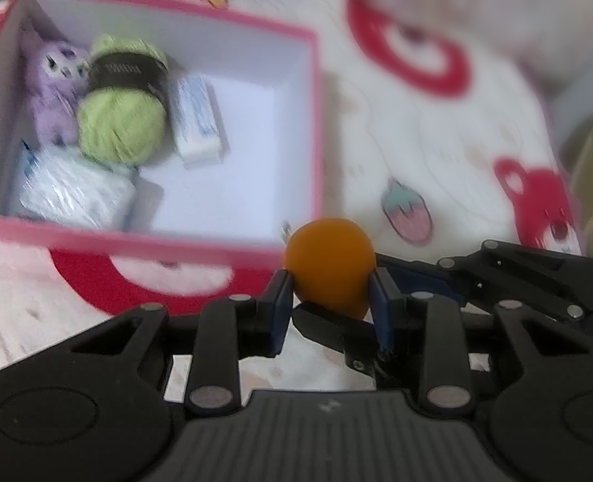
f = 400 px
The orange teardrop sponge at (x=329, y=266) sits 6 inches from the camera.
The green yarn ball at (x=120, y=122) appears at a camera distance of 12 inches.
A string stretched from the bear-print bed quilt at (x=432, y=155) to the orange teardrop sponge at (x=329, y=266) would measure 16 inches.
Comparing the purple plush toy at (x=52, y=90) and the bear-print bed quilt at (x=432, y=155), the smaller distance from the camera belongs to the purple plush toy.
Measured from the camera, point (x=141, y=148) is 13 inches away.
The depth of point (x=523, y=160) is 22 inches.
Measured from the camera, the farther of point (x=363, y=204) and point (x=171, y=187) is point (x=363, y=204).
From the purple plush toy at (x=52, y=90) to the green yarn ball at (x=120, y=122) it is 3 inches.
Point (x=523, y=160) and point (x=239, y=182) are 18 inches apart.
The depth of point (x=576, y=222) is 23 inches.
